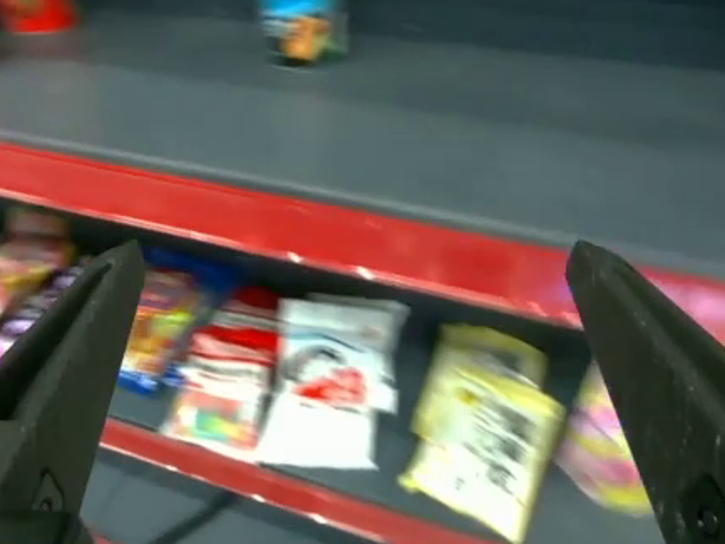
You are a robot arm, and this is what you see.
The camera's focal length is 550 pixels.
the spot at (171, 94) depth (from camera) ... 45.4 cm
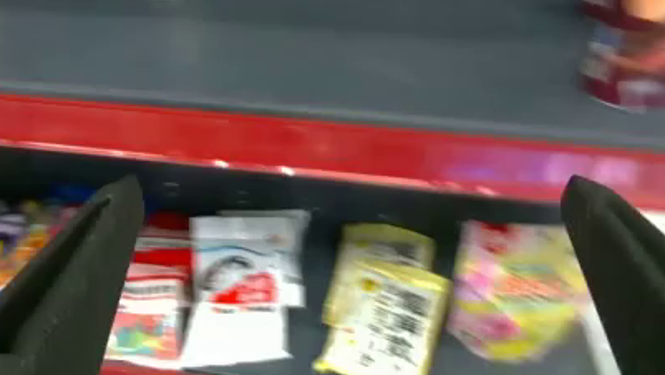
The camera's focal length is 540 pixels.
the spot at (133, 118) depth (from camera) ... 39.8 cm
